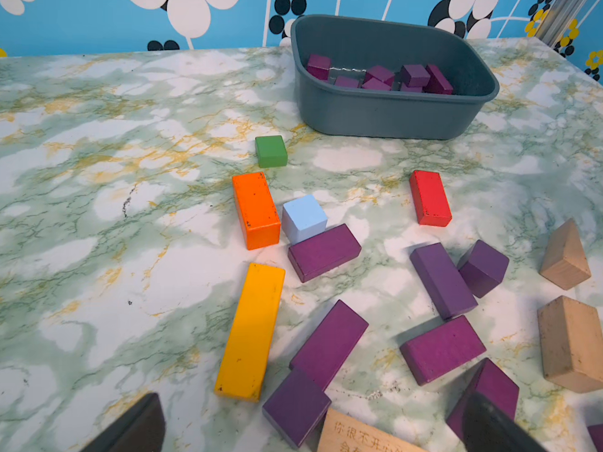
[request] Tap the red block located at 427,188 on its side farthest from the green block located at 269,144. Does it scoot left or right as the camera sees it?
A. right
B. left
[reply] B
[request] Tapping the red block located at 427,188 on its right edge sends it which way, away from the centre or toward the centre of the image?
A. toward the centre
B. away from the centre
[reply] A
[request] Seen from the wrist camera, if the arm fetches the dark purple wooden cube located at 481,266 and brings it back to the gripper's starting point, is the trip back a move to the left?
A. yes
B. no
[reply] A
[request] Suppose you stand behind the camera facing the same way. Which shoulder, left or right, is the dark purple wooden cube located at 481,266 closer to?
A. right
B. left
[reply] A
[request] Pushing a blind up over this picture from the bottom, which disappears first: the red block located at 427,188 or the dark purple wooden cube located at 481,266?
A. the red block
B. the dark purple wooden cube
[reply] B
